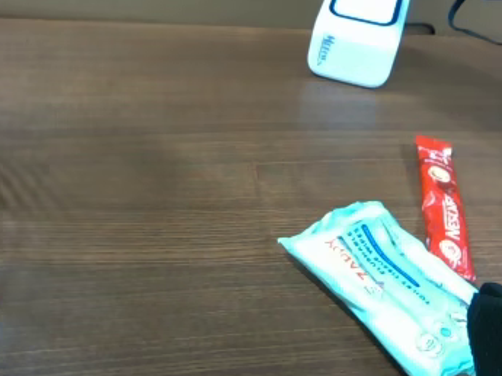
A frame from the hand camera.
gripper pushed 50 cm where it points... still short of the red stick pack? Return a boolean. false
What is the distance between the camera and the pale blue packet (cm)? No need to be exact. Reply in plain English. The pale blue packet lies at roughly 27 cm from the camera.
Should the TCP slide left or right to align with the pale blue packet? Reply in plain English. Horizontally, the pale blue packet is offset from the gripper to the right.
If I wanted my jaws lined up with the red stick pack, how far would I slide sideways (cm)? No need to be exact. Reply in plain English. To line the gripper up with the red stick pack, it needs to move 15 cm right.
